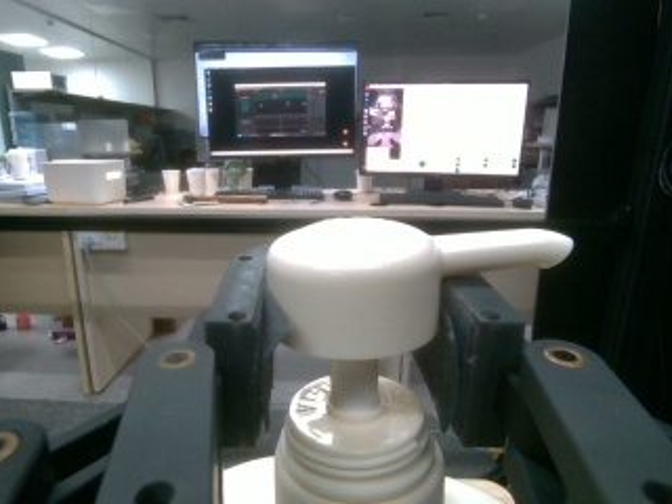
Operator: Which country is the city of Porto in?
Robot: Portugal
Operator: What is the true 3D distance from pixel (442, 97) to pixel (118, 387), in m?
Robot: 1.68
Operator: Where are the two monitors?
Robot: On the desk in the background
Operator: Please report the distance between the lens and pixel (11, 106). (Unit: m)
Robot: 4.20
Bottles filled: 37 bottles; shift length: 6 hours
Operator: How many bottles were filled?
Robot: 37 bottles have been filled.
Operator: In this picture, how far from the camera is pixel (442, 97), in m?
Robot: 1.74
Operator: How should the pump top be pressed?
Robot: Straight down, gently
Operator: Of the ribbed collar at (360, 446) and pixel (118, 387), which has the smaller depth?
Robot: ribbed collar at (360, 446)
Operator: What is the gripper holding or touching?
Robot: The gripper's jaws are around the white pump head of a dispenser.
